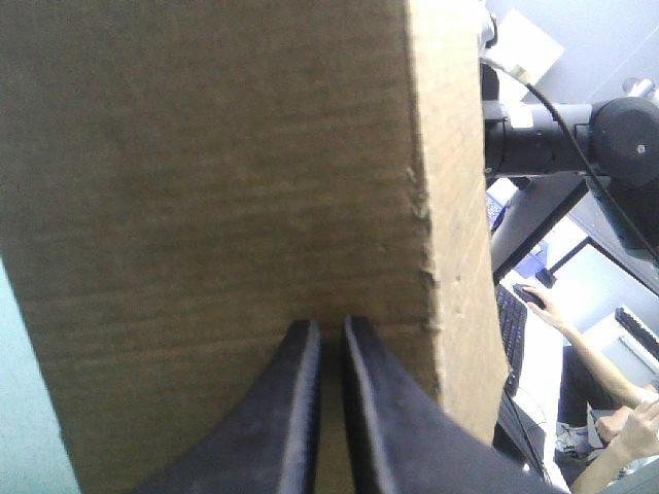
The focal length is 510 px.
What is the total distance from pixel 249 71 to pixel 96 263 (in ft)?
0.184

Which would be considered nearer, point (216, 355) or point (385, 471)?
point (385, 471)

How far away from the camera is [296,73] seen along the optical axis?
0.101m

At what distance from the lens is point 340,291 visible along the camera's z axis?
4.46 inches

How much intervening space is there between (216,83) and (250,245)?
0.035 meters

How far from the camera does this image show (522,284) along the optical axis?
1311 mm

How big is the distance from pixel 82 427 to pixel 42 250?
0.156ft

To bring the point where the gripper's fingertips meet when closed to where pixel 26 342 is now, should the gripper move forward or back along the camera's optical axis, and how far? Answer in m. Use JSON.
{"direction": "forward", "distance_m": 0.349}

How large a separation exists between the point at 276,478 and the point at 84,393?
8.6cm

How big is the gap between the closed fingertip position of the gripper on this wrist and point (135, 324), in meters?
0.047

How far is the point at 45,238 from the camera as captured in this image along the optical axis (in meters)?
0.116

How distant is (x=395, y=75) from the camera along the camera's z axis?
0.100 m

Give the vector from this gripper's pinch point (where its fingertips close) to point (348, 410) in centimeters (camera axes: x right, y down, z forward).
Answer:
(0.3, 0.6, -1.7)

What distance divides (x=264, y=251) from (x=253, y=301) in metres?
0.012

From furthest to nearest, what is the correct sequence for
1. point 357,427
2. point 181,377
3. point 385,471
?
point 181,377 → point 357,427 → point 385,471

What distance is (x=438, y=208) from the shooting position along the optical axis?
4.53 inches

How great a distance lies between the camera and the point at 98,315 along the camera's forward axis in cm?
12.0

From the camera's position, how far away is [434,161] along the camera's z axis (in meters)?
0.113

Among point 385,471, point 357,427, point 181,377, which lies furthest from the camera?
point 181,377

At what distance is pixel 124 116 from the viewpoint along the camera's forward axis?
106 millimetres

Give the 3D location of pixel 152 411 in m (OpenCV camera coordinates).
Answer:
(-0.042, 0.047, 0.126)

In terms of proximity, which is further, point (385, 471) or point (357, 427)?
point (357, 427)

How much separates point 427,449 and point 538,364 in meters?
1.114

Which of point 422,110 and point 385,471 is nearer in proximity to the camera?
point 385,471

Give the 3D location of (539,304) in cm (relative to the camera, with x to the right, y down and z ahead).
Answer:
(54.0, 20.9, 129.6)

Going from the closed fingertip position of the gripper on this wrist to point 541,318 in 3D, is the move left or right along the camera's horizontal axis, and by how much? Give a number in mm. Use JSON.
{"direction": "right", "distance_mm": 527}

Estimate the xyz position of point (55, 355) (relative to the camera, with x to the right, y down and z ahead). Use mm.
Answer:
(-65, 33, 125)
